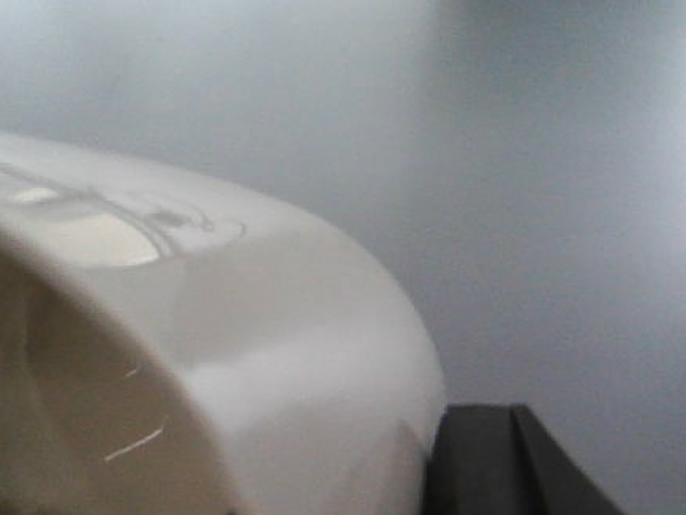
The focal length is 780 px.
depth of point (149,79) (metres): 2.1
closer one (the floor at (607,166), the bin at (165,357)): bin
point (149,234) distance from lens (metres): 0.1
